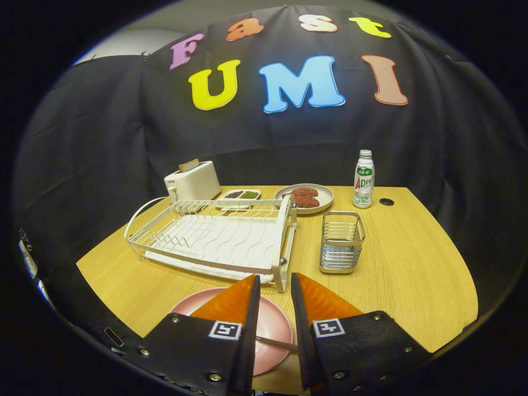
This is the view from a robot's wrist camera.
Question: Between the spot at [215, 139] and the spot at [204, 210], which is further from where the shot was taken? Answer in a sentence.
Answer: Between the spot at [204, 210] and the spot at [215, 139], the object deeper in the scene is the spot at [215, 139].

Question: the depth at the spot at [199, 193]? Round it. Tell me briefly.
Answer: The spot at [199, 193] sits 66 centimeters from the camera.

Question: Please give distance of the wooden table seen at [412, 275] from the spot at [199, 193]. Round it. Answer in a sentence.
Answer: The wooden table seen at [412, 275] and the spot at [199, 193] are 70 centimeters apart.

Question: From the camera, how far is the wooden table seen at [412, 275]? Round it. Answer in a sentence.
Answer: The camera is separated from the wooden table seen at [412, 275] by 21 centimeters.

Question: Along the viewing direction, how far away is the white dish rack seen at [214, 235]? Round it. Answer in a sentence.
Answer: From where the picture was taken, the white dish rack seen at [214, 235] is about 46 centimeters away.

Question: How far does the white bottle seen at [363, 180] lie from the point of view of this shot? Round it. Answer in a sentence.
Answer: The estimated depth of the white bottle seen at [363, 180] from the camera is 47 centimeters.

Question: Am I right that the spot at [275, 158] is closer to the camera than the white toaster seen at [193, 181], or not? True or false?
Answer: false

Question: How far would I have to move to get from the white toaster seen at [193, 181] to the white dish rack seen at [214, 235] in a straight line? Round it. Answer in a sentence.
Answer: The vector from the white toaster seen at [193, 181] to the white dish rack seen at [214, 235] has a length of 28 centimeters.

